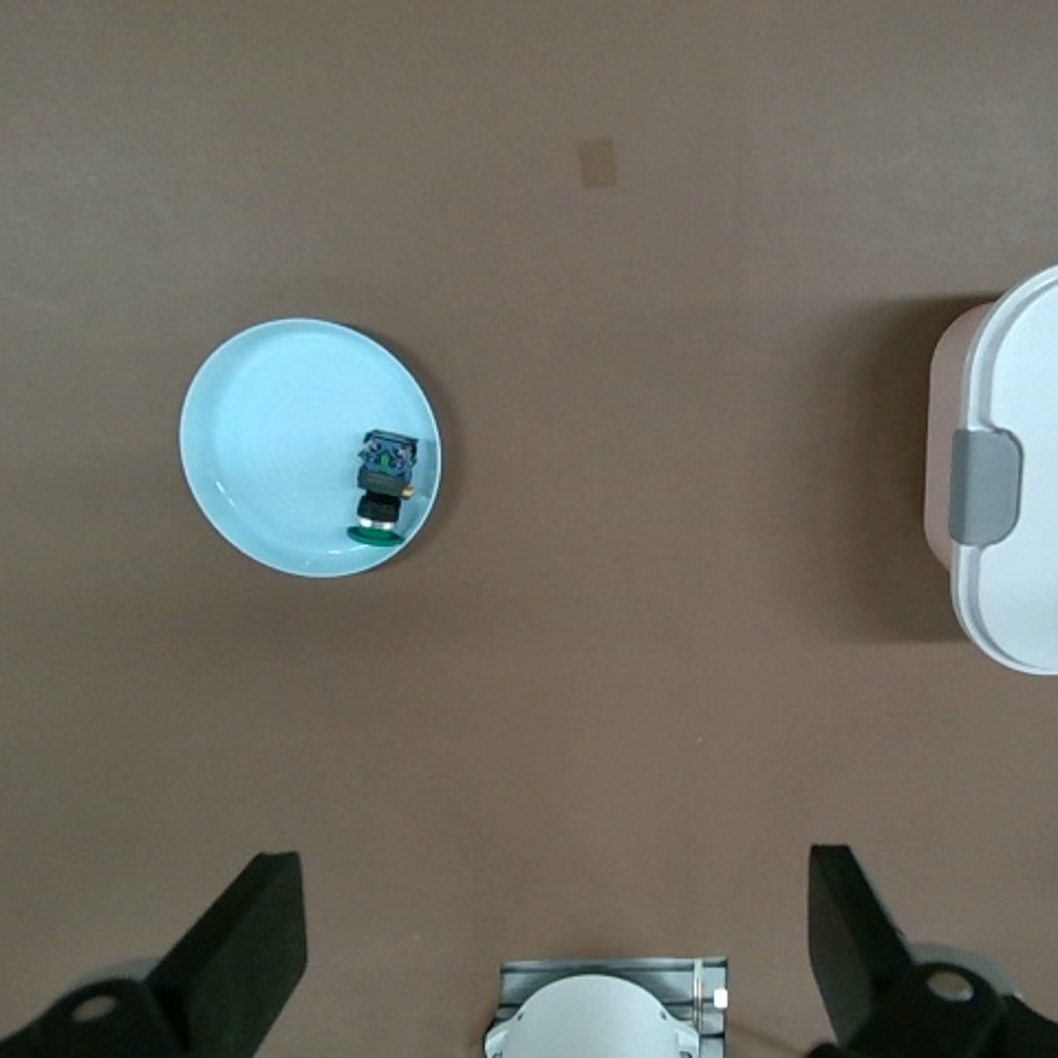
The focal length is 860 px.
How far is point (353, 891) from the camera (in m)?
0.720
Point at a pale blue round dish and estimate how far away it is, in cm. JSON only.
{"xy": [283, 406], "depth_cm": 60.9}
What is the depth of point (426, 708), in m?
0.674
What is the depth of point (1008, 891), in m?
0.717
